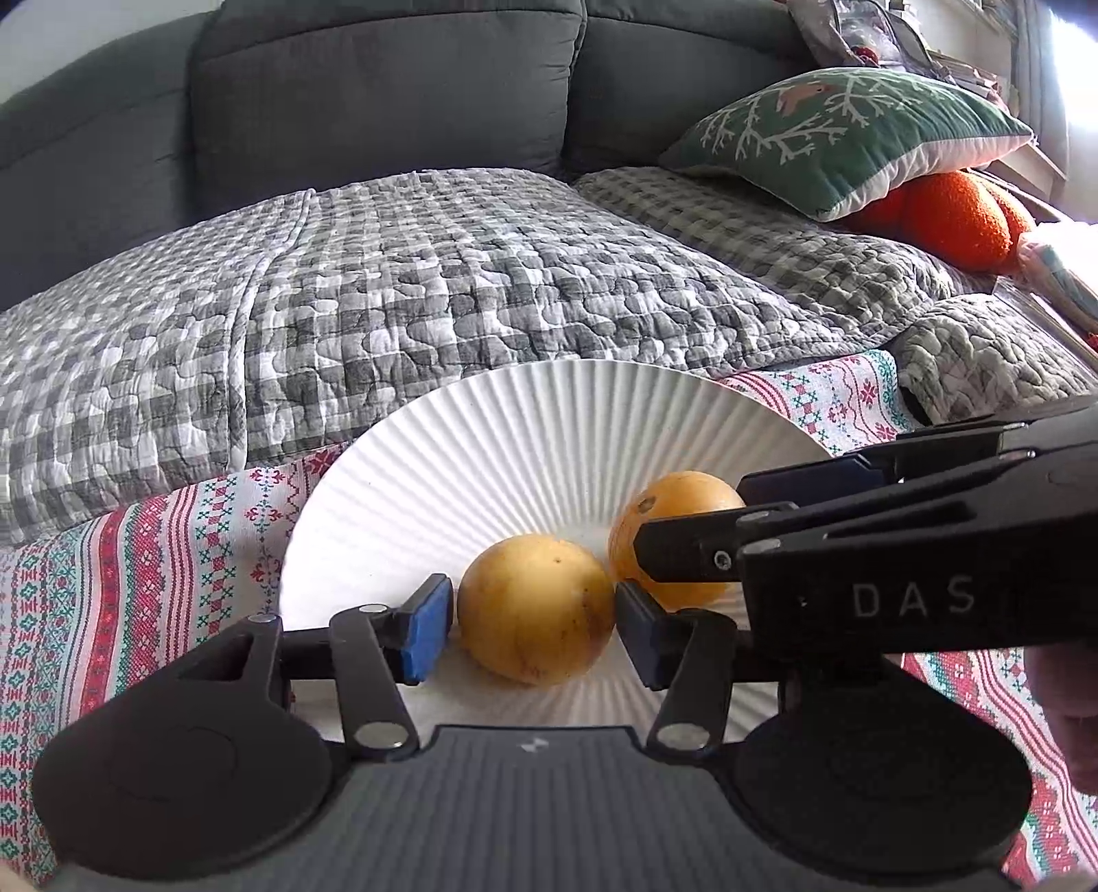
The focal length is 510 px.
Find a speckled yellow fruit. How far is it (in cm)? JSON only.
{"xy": [535, 599], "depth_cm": 14.0}
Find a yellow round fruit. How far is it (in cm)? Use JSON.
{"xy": [680, 493], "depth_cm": 16.1}
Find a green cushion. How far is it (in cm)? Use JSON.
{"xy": [832, 137], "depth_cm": 33.2}
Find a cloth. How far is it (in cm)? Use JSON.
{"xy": [104, 602], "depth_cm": 17.1}
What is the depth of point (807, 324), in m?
0.283
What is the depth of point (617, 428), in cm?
22.3
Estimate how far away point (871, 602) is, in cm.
6.4
